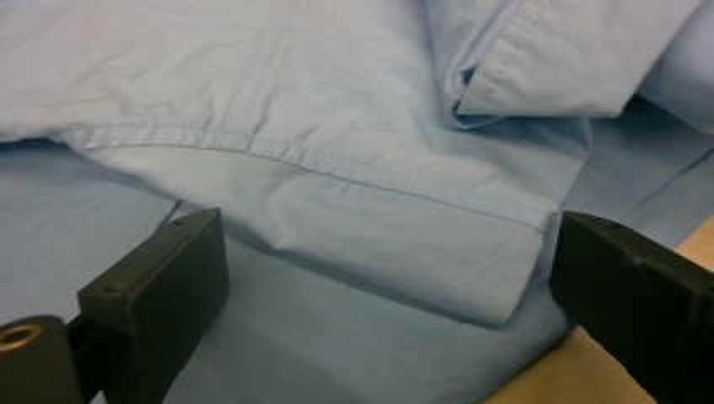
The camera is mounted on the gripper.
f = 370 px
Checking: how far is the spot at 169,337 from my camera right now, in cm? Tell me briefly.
From the lens, the spot at 169,337 is about 6.6 centimeters away.
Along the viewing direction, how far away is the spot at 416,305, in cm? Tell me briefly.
The range from the camera to the spot at 416,305 is 8.9 centimeters.
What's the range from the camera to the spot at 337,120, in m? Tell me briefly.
The camera is separated from the spot at 337,120 by 0.110 meters.
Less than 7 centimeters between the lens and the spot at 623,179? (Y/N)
N
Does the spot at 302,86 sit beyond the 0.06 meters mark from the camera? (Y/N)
Y
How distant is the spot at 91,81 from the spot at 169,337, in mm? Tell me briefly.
Going straight from the spot at 169,337 to the spot at 91,81 covers 105 millimeters.
